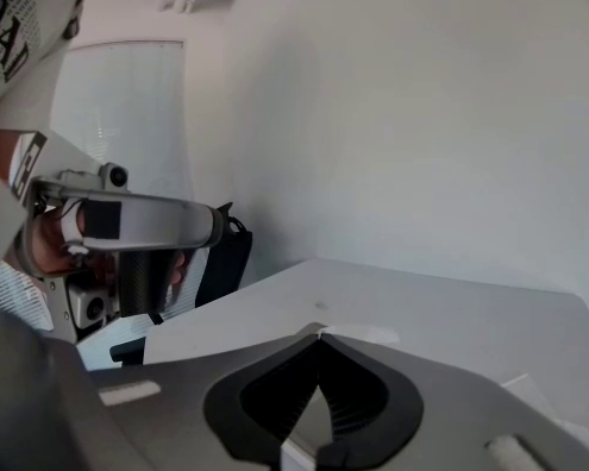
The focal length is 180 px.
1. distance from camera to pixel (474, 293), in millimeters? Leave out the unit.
254
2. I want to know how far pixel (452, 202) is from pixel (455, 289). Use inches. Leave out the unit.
7.5
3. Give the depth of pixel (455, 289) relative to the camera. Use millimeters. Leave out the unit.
287
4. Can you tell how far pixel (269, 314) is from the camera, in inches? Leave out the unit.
14.9
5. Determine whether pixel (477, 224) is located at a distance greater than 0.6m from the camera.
No
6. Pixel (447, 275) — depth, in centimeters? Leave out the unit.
32.3
